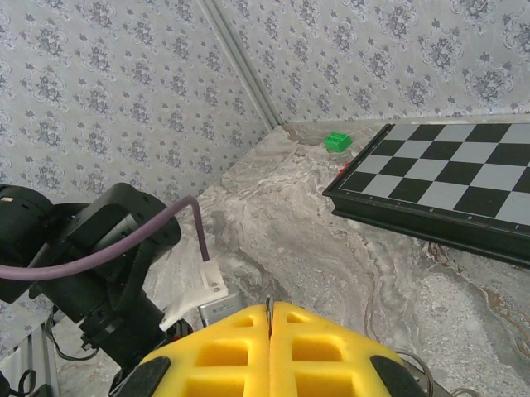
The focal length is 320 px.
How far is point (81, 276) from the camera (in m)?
0.27
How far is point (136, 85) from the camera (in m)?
0.72
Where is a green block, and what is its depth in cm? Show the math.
Pixel: (335, 142)
Opposite edges: (325, 142), (351, 142)
Span in the image = 351 − 325 = 26 px
Real span ≈ 5.1 cm
Distance from the camera = focal length × real span / span in the image = 320 × 5.1 / 26 = 62.8 cm
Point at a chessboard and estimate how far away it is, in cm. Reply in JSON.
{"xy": [427, 181], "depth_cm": 39.0}
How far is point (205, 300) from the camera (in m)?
0.30
